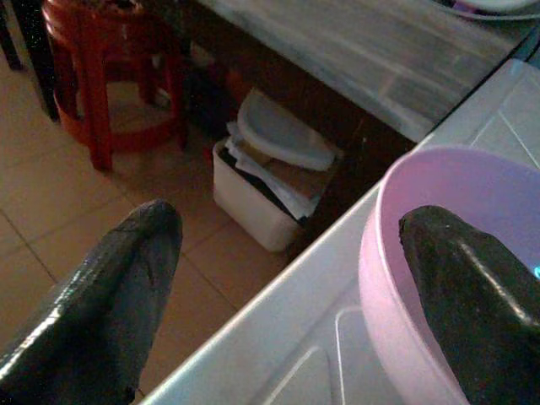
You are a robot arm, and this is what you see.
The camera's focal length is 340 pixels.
Is the surface at (54, 39) less than 61 inches out from the lens? (yes/no)
yes

camera-to-surface at (67, 119) minus camera-to-surface at (452, 125) in inches?
27

Can you tell if the surface at (142, 71) is more than 58 inches away from the camera? (yes/no)
no

depth from camera for the surface at (113, 142)
Use inches.
38

